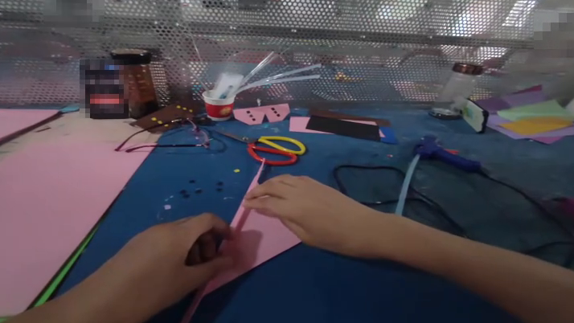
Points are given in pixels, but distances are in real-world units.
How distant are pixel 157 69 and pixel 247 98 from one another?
25.8 centimetres

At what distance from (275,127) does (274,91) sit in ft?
0.814

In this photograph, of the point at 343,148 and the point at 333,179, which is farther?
the point at 343,148

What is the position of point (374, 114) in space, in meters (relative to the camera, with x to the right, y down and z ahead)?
(0.236, -0.165, 0.660)

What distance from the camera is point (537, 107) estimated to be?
0.750 metres

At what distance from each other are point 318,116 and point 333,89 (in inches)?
10.36

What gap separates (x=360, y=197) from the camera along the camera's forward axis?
1.304 ft

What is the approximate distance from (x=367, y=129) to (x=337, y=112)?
10.8cm

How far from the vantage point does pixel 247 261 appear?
302 mm

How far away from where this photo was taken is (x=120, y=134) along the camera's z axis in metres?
0.497

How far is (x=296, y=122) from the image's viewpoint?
0.587 meters

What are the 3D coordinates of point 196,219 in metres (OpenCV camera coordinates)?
(-0.089, 0.073, 0.272)

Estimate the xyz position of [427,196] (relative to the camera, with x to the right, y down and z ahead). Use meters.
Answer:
(0.212, 0.066, 0.410)

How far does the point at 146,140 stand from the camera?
18.82 inches

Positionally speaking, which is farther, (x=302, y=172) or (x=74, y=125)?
(x=74, y=125)

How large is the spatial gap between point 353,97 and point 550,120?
1.773ft

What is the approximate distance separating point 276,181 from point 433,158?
34.1 cm

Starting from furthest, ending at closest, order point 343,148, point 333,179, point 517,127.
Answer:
point 517,127, point 343,148, point 333,179

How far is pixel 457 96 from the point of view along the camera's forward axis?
68.7cm

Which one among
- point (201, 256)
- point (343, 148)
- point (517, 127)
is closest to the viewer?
point (201, 256)

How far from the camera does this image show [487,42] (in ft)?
1.830

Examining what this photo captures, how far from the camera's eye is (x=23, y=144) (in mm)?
456
